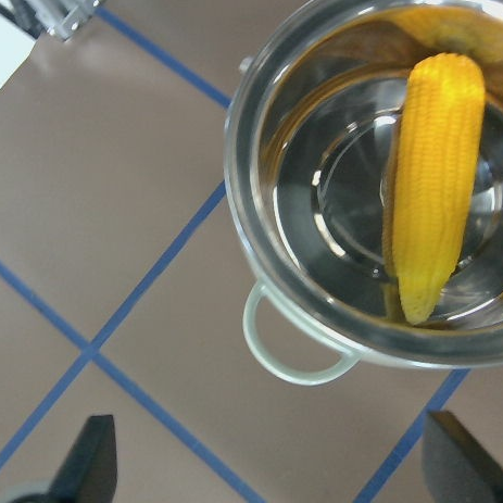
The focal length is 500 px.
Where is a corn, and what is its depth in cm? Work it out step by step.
Pixel: (445, 90)
Opposite edges: (394, 183), (470, 194)
Apparent span = sqrt((470 - 394)^2 + (194 - 183)^2) = 77 px
Actual span: about 4.7 cm
Distance from the camera = focal length * actual span / apparent span = 500 * 4.7 / 77 = 30.5 cm
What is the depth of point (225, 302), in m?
0.414
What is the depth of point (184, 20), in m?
0.465
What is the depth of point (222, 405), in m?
0.399
